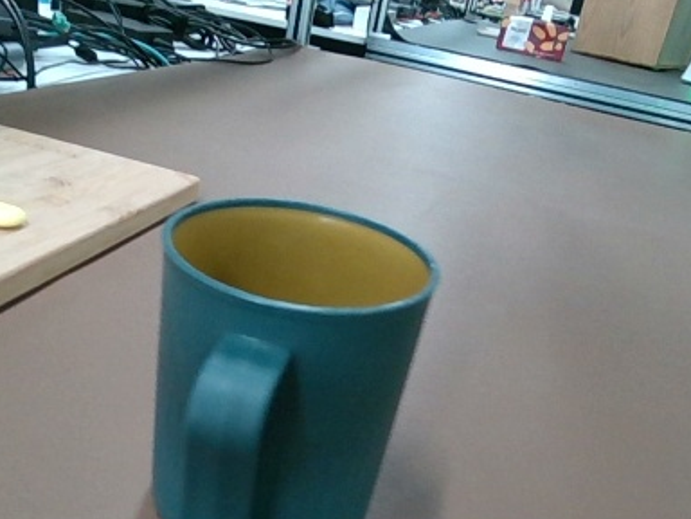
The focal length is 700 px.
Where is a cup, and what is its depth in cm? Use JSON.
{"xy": [339, 289], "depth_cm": 24.4}
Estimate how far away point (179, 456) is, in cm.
20.6
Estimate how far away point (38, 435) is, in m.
0.256
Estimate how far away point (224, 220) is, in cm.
23.0
